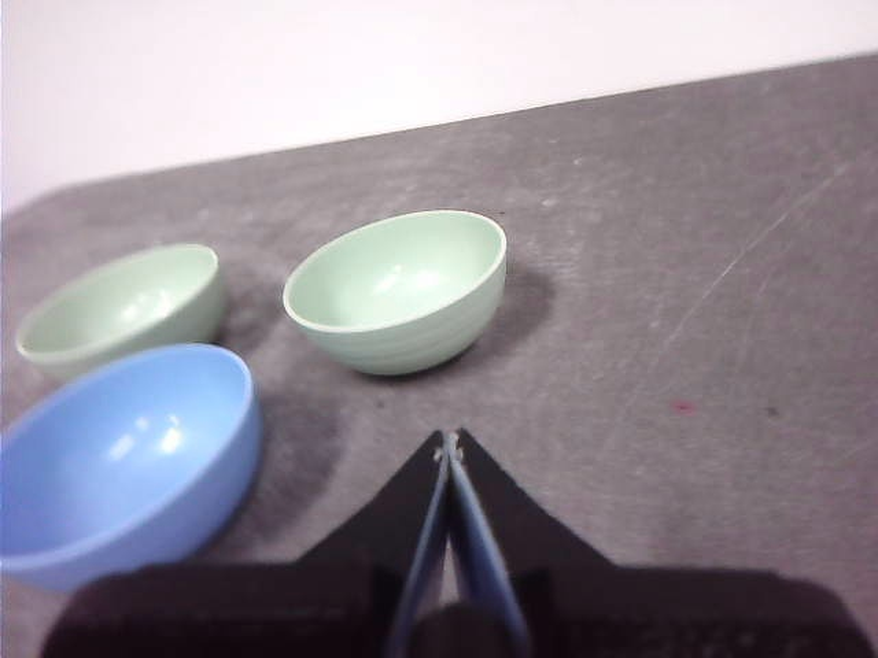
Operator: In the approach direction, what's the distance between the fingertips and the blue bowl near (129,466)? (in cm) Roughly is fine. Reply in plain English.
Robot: Counting only the direction the gripper points, the blue bowl near (129,466) is ahead of the jaw tips by 18cm.
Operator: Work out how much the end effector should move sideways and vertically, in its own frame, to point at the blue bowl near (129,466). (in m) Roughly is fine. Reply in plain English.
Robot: The sideways and vertical offset from the gripper's axis to the blue bowl near (129,466) is 0.18m left and 0.12m down.
